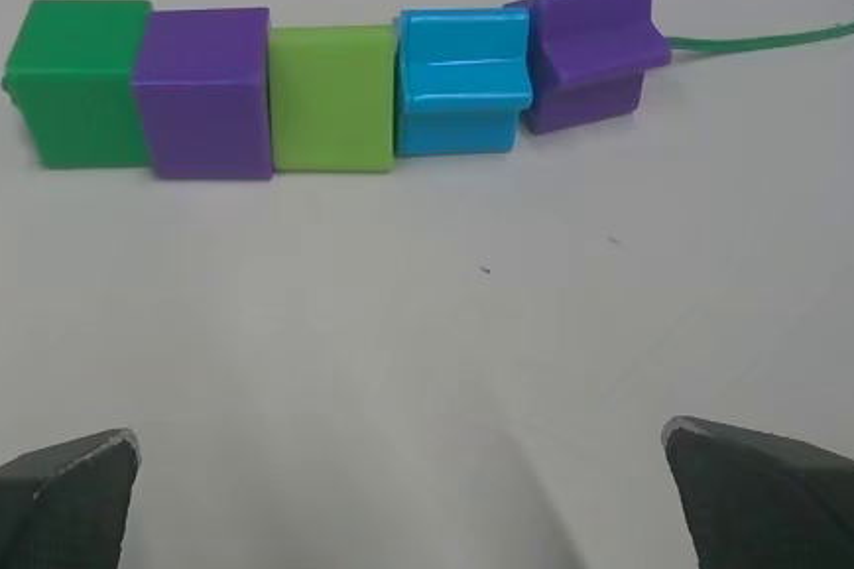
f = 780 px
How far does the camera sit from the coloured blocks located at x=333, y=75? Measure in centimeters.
18.0 cm.
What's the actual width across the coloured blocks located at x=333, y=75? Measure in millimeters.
29 mm.
